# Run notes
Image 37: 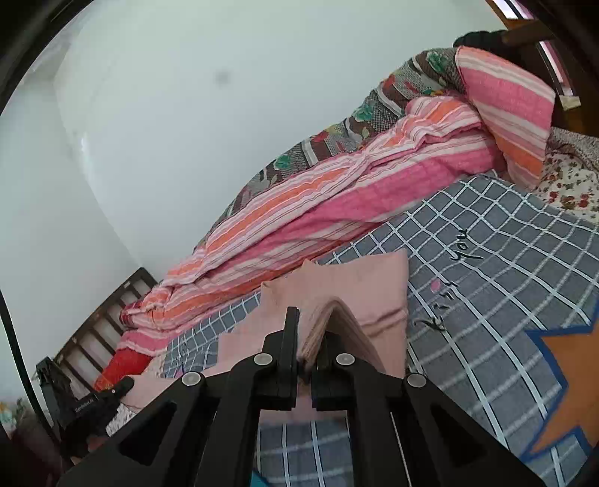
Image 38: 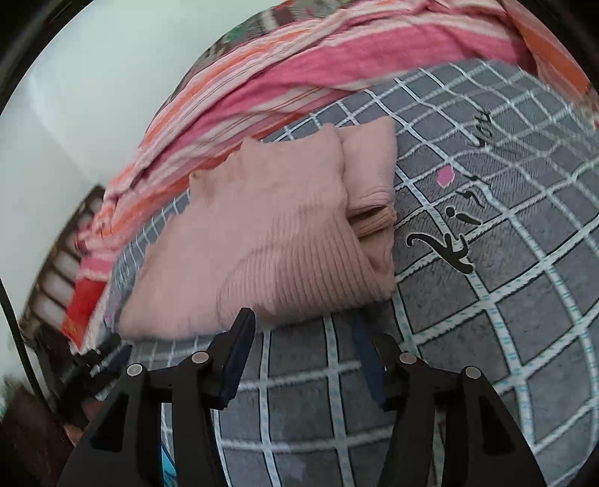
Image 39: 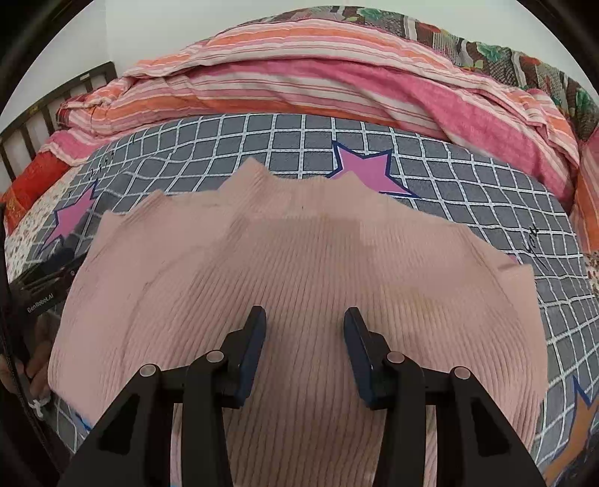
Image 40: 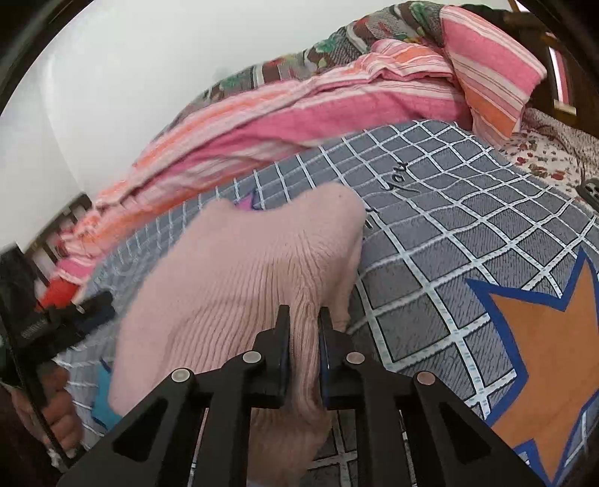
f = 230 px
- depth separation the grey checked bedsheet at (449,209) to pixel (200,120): 248 mm
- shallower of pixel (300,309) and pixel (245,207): pixel (300,309)
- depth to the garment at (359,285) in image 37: 378 mm
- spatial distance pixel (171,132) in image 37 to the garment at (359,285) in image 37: 1051 mm
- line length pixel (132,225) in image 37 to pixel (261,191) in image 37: 1029 mm
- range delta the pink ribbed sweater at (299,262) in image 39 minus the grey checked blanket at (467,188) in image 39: -89 mm
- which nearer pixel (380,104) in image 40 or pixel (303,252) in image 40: pixel (303,252) in image 40
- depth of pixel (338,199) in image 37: 484 mm
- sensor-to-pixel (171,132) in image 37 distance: 834 mm
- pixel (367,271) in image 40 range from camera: 166 mm
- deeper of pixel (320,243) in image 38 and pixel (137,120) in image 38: pixel (137,120) in image 38
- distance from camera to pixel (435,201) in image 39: 237 mm
